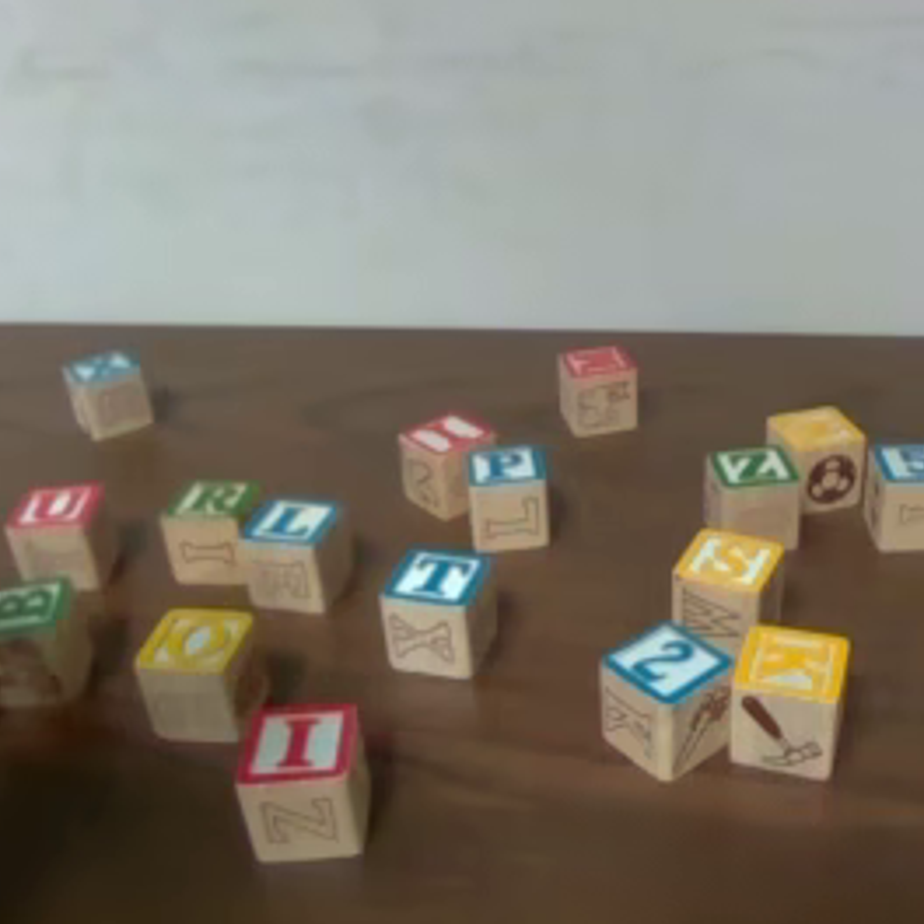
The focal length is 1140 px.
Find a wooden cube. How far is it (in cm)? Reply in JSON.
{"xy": [299, 782], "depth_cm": 29.9}
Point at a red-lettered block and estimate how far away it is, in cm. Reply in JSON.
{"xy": [57, 523], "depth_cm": 41.7}
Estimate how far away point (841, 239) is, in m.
0.574
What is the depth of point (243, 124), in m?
0.595
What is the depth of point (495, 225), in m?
0.600
